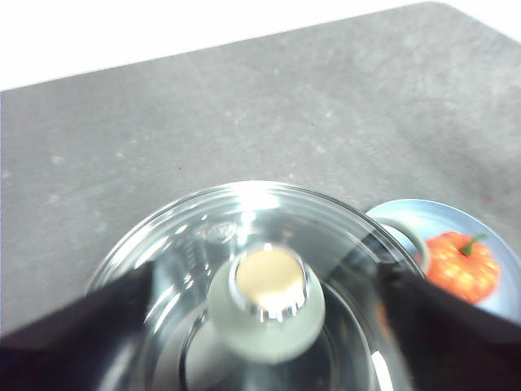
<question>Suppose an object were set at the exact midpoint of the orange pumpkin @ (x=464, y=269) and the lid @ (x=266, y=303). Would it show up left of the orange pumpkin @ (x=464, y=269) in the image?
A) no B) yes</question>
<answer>B</answer>
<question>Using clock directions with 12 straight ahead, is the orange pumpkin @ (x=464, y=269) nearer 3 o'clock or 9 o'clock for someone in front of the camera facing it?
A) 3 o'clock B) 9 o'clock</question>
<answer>B</answer>
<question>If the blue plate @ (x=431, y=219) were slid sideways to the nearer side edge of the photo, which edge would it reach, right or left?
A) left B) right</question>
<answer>B</answer>
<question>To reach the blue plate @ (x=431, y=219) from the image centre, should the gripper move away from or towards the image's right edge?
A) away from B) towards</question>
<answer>B</answer>
